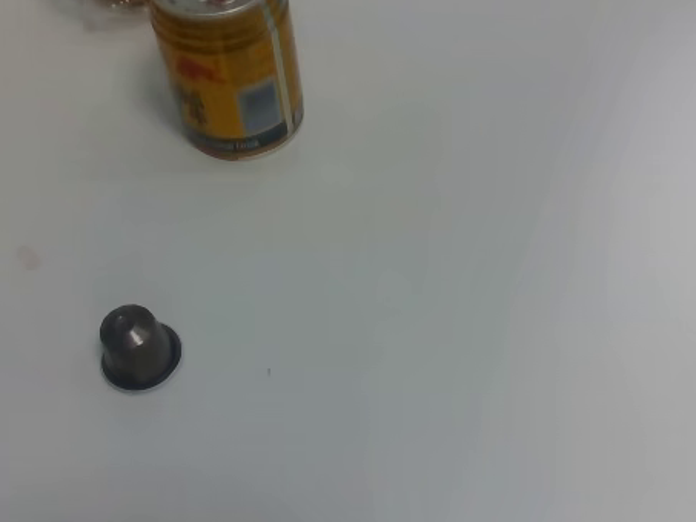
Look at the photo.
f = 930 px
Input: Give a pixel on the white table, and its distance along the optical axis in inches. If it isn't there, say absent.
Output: x=553, y=209, 18.3 inches
